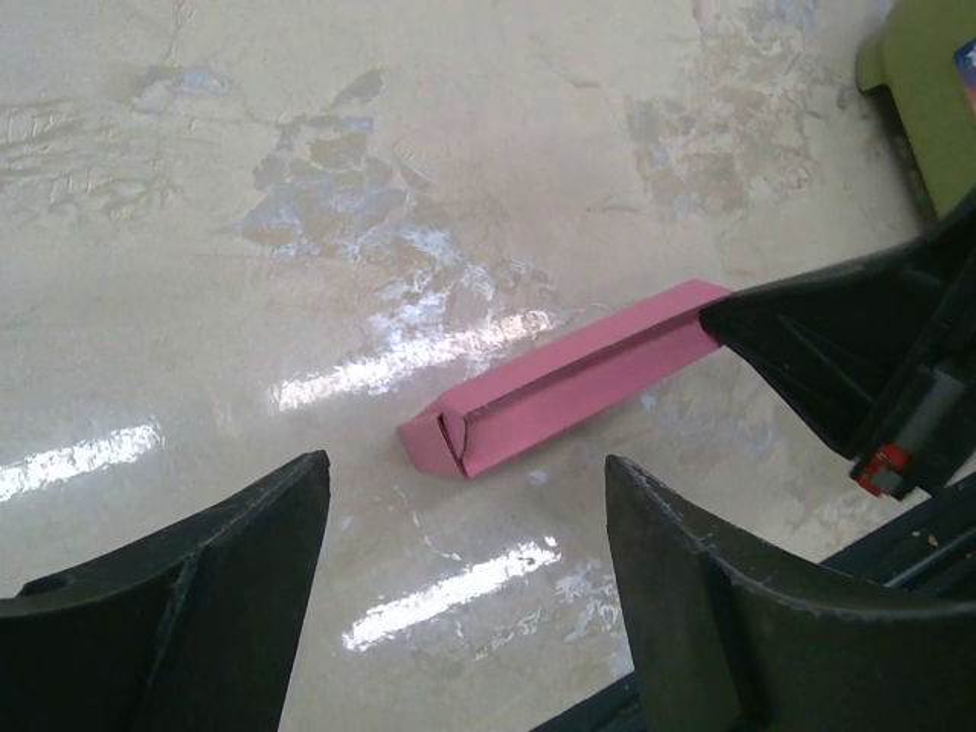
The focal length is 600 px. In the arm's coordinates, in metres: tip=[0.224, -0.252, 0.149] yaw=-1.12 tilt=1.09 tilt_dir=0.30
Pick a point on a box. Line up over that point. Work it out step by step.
Box: at (572, 382)
Where the gripper would land: (393, 487)
Offset right in the picture ≈ 0.056 m
Offset up in the picture ≈ 0.037 m
Picture right, in the arm's axes = (cos(yaw), sin(yaw)) = (cos(-1.12), sin(-1.12)) = (0.436, -0.900)
Picture up, in the arm's axes = (-sin(yaw), cos(yaw)) = (0.900, 0.436)
Move = offset right × picture right + offset up × picture up = 0.056 × (0.436, -0.900) + 0.037 × (0.900, 0.436) = (0.058, -0.034) m
Goal = tip + move = (0.224, -0.252) + (0.058, -0.034) = (0.282, -0.286) m
Distance to move = √(0.058² + (-0.034)²) = 0.067 m
Already lined up (within 0.02 m)? 0.067 ≥ 0.02, so no
